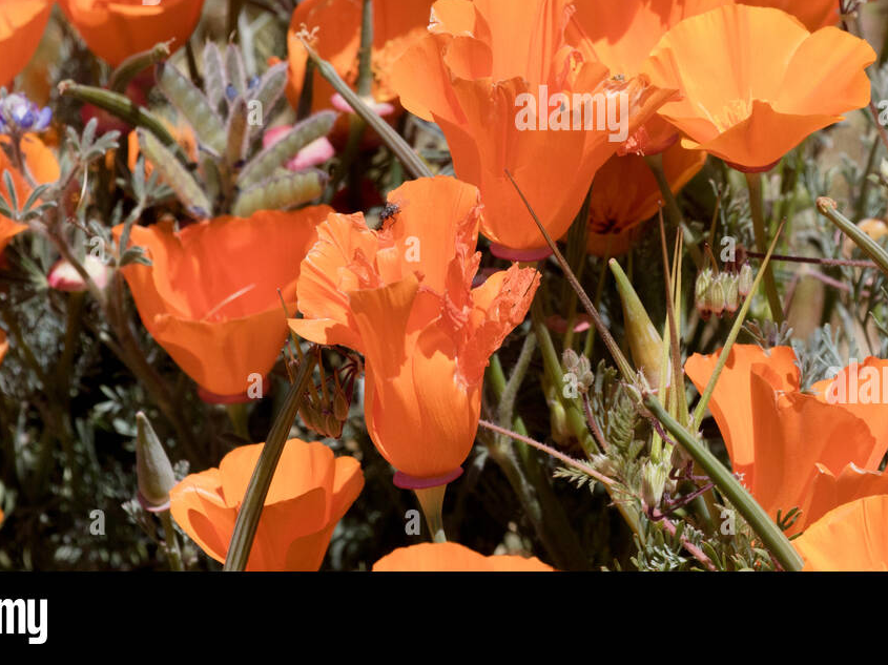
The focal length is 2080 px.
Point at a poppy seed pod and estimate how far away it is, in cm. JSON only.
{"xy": [151, 468], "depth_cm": 37.6}
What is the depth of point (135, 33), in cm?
43.6
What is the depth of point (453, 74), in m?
0.360
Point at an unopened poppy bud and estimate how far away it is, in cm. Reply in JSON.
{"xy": [639, 330], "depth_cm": 36.6}
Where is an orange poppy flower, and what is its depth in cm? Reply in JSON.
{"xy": [415, 319], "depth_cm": 35.0}
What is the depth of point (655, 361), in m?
0.367
